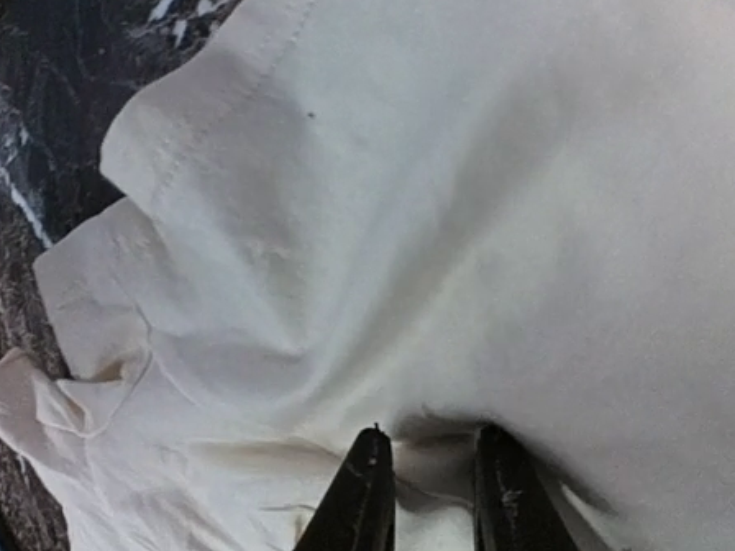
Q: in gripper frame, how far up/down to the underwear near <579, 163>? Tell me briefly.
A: Shift 5.4 centimeters up.
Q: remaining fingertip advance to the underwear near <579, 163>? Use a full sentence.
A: Projected onto the approach axis, the distance from the fingertips to the underwear near <579, 163> comes to 1.8 centimeters.
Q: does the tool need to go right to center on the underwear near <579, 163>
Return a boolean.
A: true
